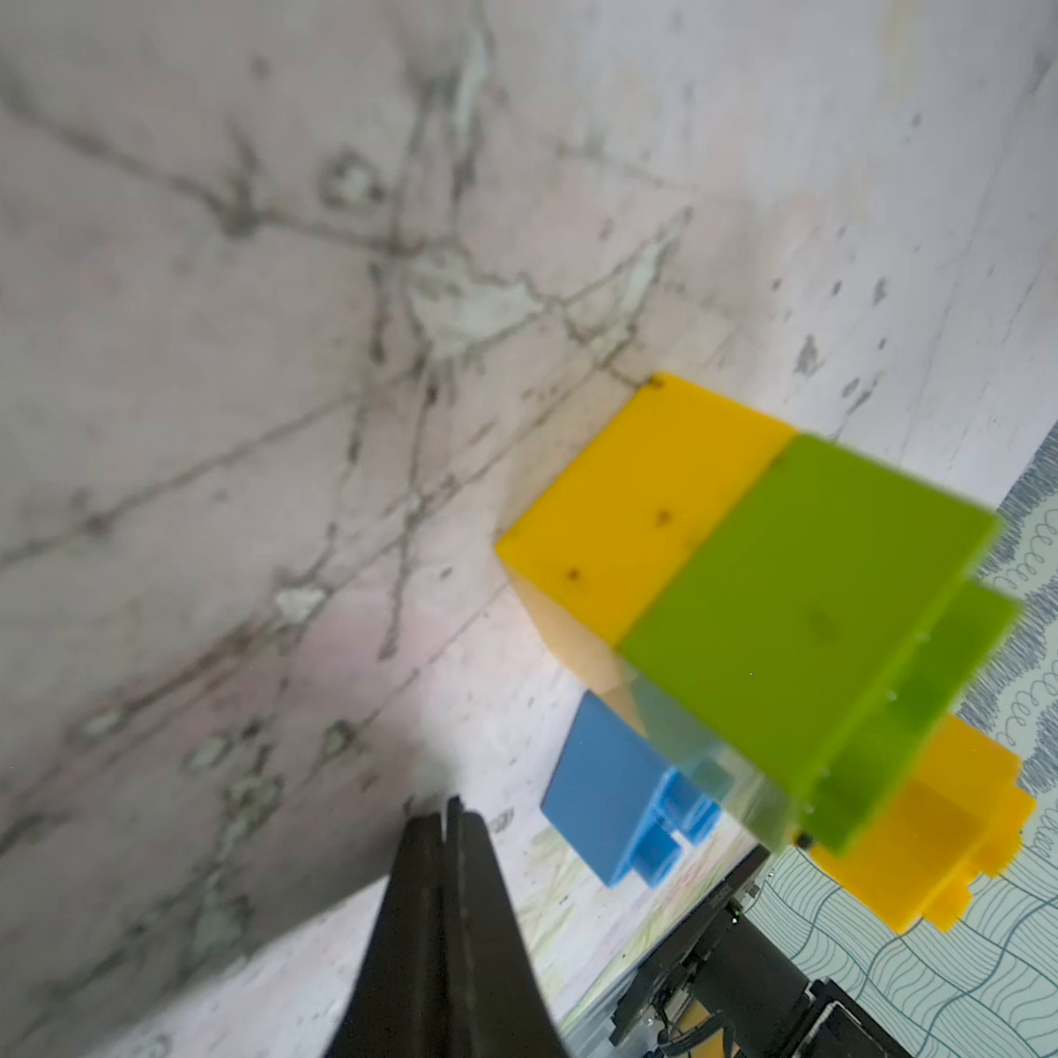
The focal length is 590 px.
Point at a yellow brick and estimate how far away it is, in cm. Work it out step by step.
Position in the image: (608, 534)
Edge pixels: (552, 600), (724, 397)
Size in pixels = sqrt((724 - 552)^2 + (600 - 397)^2) = 266 px
Physical size: about 3.1 cm
Distance from the camera = focal length * physical size / size in pixels = 590 * 3.1 / 266 = 6.9 cm
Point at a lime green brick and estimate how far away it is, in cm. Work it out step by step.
Position in the image: (820, 629)
Edge pixels: (732, 747), (946, 494)
Size in pixels = sqrt((946 - 732)^2 + (747 - 494)^2) = 331 px
Physical size: about 3.1 cm
Distance from the camera = focal length * physical size / size in pixels = 590 * 3.1 / 331 = 5.5 cm
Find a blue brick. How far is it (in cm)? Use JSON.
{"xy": [621, 802], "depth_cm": 11.0}
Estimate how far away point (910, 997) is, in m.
0.60
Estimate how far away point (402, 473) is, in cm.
5.8
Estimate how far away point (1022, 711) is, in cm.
54.0
